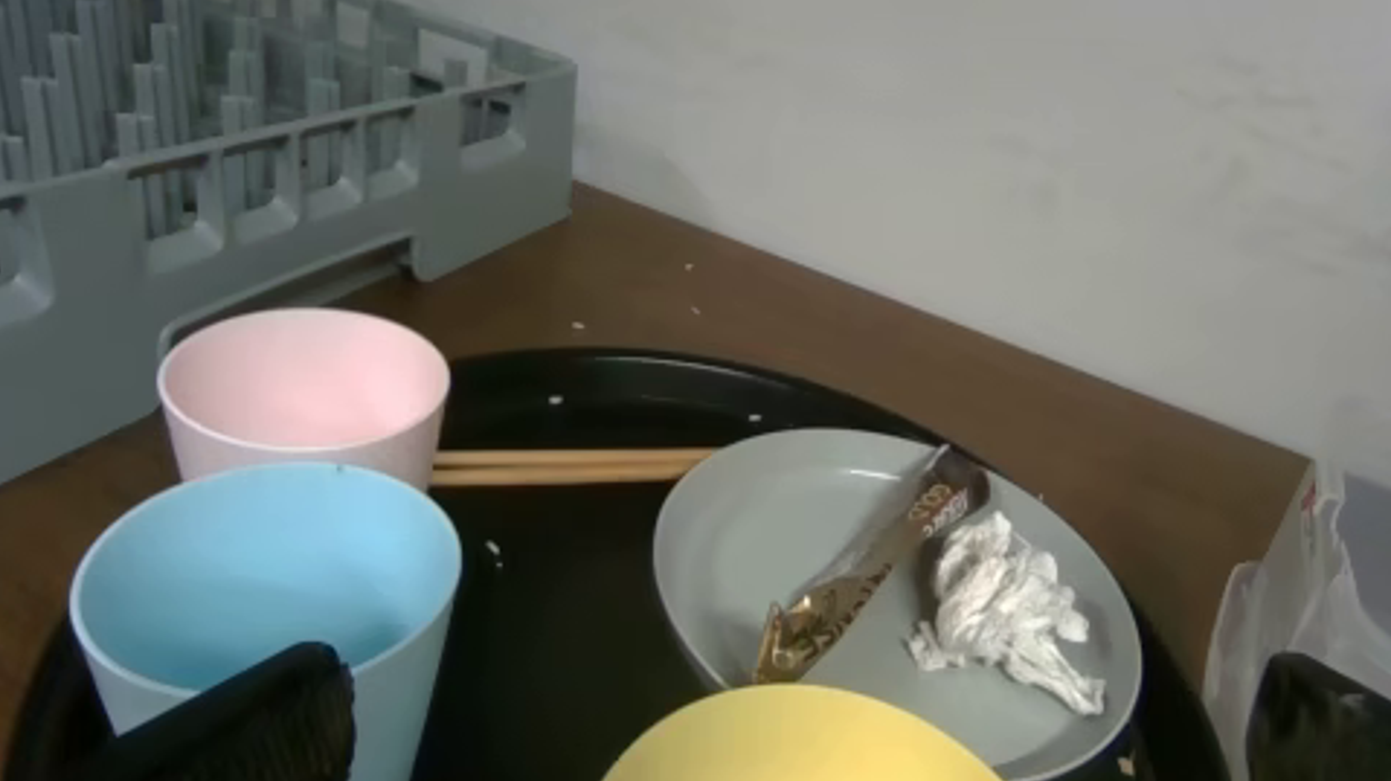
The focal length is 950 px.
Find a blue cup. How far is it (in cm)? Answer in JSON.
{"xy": [268, 602], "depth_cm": 24.4}
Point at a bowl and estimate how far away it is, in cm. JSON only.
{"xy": [805, 776], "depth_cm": 26.2}
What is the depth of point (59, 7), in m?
0.612
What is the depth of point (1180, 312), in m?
0.596
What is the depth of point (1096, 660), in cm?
35.6
